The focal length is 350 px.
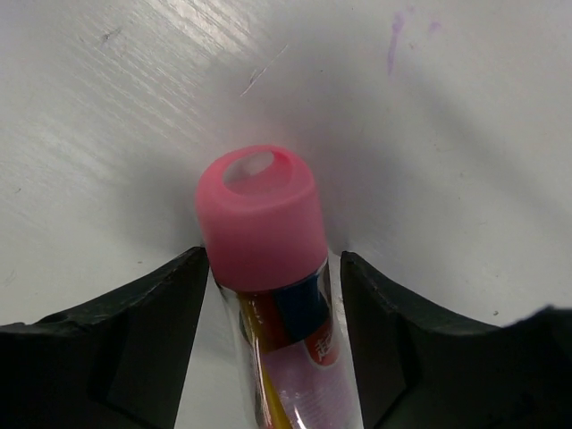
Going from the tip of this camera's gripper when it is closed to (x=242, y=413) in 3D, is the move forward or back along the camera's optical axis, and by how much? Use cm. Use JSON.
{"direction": "forward", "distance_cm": 3.7}

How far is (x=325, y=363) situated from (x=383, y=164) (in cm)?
8.0

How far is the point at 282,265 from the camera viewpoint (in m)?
0.113

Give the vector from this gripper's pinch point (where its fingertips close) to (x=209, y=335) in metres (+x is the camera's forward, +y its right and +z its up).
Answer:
(0.016, -0.030, -0.039)

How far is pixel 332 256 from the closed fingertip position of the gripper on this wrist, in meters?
0.027

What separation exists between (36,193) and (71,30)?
2.44 inches

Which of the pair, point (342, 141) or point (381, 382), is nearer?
point (381, 382)

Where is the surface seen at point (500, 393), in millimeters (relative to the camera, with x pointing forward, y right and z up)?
(46, 29, -24)

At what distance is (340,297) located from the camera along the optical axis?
0.535ft

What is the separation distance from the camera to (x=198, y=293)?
14.0 centimetres

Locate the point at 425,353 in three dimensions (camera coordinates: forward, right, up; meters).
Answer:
(0.061, 0.025, -0.024)

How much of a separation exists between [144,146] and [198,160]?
0.81 inches

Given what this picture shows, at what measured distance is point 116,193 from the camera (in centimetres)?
13.7

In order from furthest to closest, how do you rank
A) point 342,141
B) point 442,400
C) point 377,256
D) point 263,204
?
point 377,256
point 342,141
point 263,204
point 442,400

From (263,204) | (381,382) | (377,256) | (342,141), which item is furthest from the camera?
(377,256)

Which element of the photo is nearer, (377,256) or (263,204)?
(263,204)

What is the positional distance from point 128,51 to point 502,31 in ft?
0.434

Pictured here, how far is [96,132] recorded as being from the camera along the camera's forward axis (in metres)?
0.128

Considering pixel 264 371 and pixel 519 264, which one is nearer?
pixel 264 371

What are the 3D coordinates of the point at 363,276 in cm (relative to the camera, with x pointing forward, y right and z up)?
(11.2, 2.5, -1.9)

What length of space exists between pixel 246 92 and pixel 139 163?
48 millimetres

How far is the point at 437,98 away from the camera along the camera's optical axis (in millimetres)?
132

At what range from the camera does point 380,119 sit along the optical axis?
0.133m

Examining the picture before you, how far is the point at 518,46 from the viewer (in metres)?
0.127

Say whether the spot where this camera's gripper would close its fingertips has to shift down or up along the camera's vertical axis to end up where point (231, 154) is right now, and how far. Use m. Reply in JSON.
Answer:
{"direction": "up", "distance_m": 0.041}

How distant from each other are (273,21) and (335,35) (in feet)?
0.073

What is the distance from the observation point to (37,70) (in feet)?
0.391
